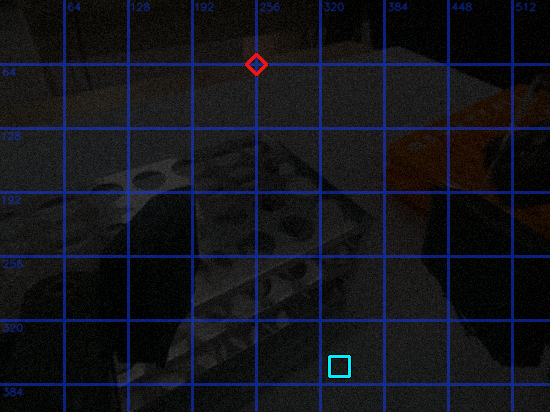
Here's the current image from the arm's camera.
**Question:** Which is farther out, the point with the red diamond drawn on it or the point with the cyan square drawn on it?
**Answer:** The point with the red diamond drawn on it is further away.

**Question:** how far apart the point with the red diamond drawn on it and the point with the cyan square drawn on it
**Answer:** Close to 49.4 cm.

